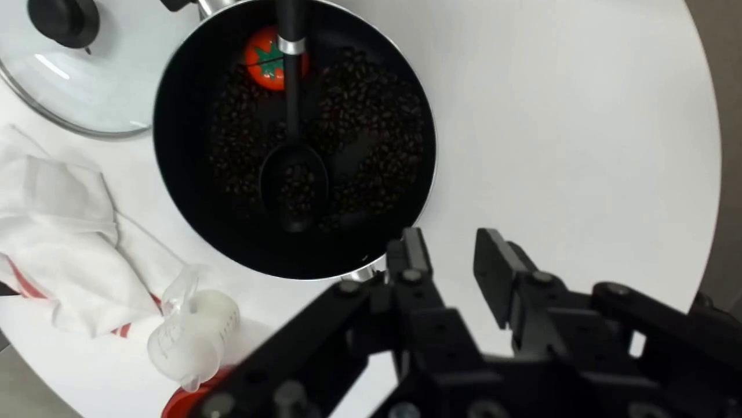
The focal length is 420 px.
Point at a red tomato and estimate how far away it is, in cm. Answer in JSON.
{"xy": [269, 57], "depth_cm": 38.9}
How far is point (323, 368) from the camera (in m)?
0.100
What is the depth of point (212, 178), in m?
0.438
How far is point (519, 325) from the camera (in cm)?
13.4
